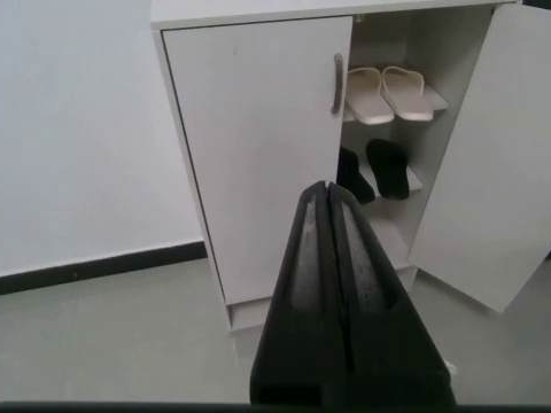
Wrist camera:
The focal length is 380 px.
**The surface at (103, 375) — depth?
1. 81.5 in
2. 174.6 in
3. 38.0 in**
3. 38.0 in

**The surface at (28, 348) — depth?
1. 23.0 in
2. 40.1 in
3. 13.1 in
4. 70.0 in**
2. 40.1 in

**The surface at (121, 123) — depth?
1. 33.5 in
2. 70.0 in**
1. 33.5 in

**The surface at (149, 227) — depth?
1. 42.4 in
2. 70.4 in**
1. 42.4 in

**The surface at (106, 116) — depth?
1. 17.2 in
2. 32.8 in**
2. 32.8 in

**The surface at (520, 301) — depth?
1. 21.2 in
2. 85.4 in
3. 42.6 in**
3. 42.6 in

